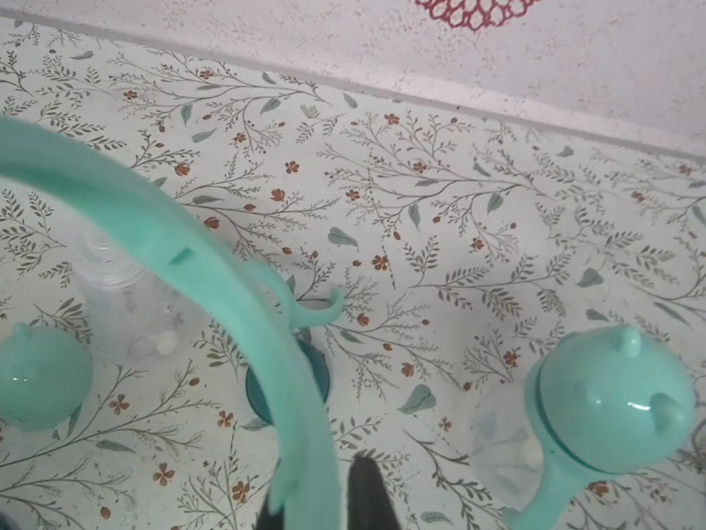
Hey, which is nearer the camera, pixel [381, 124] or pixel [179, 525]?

Pixel [179, 525] is closer.

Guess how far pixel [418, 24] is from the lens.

Pixel [418, 24] sits about 57.0 centimetres away.

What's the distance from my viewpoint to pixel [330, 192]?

Looks like 51.0 centimetres.

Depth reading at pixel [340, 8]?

The camera is 56.1 centimetres from pixel [340, 8].

